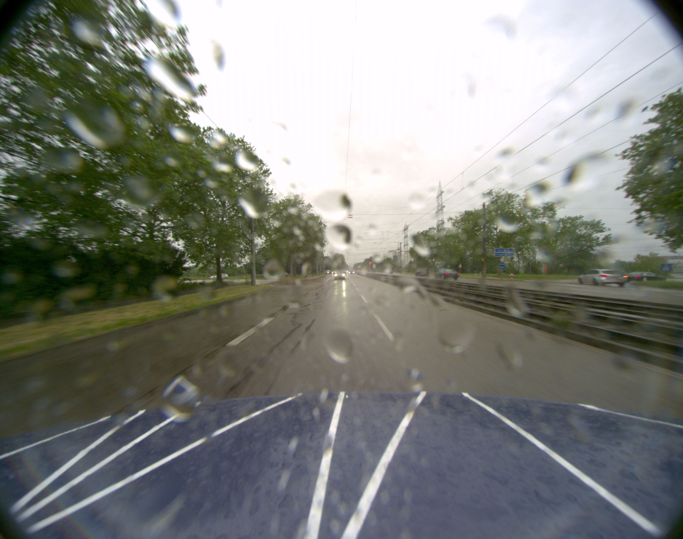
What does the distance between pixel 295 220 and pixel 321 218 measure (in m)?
15.7

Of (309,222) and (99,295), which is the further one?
(309,222)

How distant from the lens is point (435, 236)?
64255 mm

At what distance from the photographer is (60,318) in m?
9.57

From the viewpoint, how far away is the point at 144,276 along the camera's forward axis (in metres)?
18.5

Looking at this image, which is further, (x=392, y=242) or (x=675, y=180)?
(x=392, y=242)

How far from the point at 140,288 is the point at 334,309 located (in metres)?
16.6

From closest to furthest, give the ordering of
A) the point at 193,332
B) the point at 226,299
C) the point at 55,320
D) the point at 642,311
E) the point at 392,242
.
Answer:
the point at 193,332 → the point at 642,311 → the point at 55,320 → the point at 226,299 → the point at 392,242

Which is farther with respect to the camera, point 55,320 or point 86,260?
point 86,260

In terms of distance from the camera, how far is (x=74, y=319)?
906 centimetres

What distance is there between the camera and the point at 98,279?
1434 cm

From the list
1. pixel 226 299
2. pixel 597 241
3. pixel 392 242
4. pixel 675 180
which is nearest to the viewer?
pixel 226 299

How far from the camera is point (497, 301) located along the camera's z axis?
11002 mm

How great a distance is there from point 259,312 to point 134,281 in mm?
13519

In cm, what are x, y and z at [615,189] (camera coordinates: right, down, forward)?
(2462, -744, 2166)

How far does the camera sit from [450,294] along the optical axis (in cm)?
1514

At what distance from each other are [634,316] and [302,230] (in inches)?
1668

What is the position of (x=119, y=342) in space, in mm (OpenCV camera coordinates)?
(-5767, 1801, 6184)

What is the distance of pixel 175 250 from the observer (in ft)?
87.4

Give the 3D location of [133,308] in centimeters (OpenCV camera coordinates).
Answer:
(-1020, 177, 1168)

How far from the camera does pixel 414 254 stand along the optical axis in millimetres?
76816

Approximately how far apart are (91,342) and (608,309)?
53.9ft

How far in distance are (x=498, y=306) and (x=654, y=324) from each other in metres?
4.16
